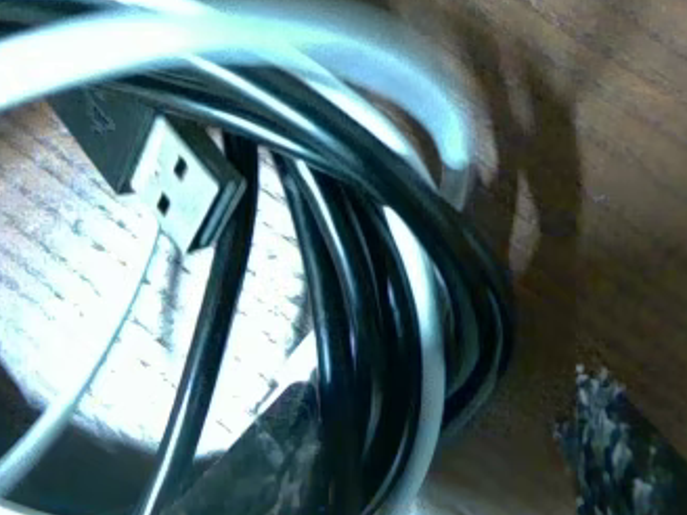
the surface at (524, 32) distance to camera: 8.9 cm
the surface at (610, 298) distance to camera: 9.2 cm
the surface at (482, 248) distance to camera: 8.9 cm
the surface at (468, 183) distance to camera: 9.4 cm
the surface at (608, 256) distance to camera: 9.1 cm
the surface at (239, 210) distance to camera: 9.6 cm
